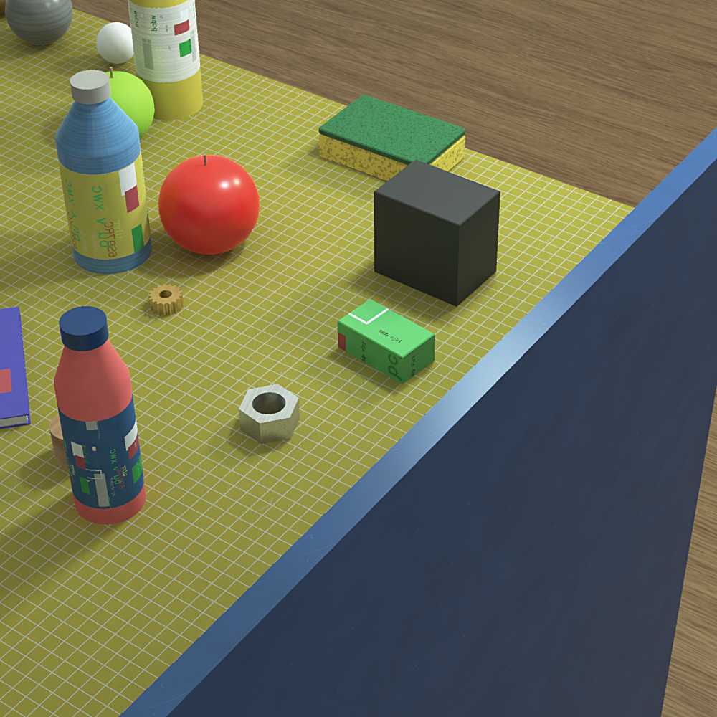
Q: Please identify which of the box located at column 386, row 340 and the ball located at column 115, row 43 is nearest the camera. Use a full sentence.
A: Of the box located at column 386, row 340 and the ball located at column 115, row 43, the one in front from the camera's view is the box.
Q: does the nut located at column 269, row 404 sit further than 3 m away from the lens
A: nope
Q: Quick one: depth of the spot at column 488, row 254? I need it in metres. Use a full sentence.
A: The photo places the spot at column 488, row 254 at a depth of 1.29 m.
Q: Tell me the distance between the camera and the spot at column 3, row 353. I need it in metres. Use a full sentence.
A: The spot at column 3, row 353 sits 1.23 m from the camera.
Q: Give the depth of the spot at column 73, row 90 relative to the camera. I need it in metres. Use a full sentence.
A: The spot at column 73, row 90 sits 1.24 m from the camera.
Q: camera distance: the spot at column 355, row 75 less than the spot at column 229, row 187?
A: nope
